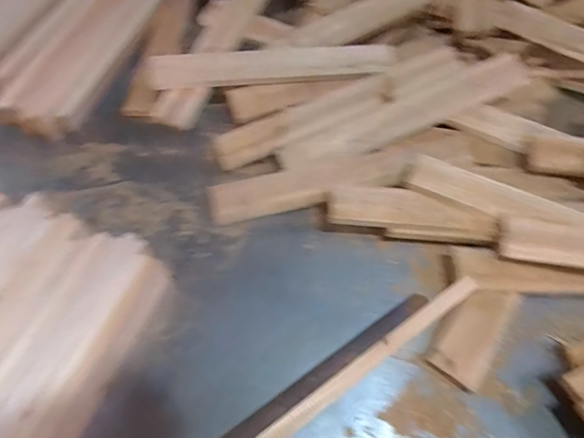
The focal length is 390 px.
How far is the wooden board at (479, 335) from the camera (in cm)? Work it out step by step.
Edges: (514, 292), (467, 390)
Actual span ≈ 16.2 cm
Apparent span = √((514 - 467)² + (390 - 292)²) = 109 px
Depth = focal length · actual span / apparent span = 390 · 16.2 / 109 = 58.0 cm
